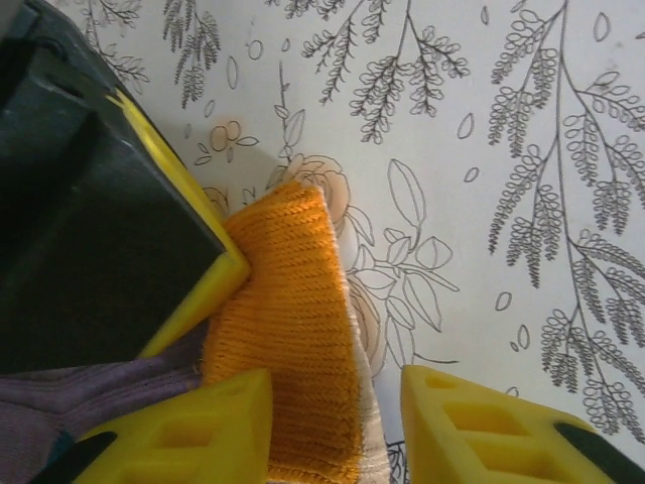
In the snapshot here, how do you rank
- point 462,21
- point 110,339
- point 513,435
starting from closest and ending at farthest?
point 513,435 < point 110,339 < point 462,21

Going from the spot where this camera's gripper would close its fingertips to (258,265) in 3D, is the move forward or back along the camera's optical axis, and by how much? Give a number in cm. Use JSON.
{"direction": "forward", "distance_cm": 1.9}

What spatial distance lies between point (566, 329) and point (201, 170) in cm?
12.5

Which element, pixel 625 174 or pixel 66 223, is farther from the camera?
pixel 625 174

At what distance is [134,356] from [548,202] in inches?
4.28

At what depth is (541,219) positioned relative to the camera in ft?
0.327

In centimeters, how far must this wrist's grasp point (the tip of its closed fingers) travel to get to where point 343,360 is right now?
0.8

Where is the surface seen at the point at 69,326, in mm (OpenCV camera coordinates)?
(-52, 17, 78)

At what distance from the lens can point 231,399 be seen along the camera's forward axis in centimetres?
7.5

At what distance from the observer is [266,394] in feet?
0.290

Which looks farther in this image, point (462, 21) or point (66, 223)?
point (462, 21)

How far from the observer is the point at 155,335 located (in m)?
0.093

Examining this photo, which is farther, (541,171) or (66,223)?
(541,171)

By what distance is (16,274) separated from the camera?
67 millimetres

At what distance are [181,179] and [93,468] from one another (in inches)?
2.30

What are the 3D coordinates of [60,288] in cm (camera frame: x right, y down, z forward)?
(-5.0, 0.9, 7.3)

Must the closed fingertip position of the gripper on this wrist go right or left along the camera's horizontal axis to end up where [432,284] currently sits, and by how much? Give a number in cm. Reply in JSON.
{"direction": "right", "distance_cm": 2.8}

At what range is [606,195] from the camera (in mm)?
94

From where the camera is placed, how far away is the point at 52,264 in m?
0.069

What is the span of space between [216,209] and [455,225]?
0.081 m

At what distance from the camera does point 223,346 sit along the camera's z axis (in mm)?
116

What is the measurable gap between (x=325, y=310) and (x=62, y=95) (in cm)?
7.1

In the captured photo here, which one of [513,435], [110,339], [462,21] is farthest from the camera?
[462,21]

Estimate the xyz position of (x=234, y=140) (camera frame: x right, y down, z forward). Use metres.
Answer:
(-0.032, -0.036, 0.137)

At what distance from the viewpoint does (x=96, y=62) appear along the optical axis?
0.086 meters

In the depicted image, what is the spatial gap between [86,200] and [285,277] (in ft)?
0.177

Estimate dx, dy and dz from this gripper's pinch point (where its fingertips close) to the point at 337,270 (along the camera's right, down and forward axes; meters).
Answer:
(0.001, -0.027, 0.011)
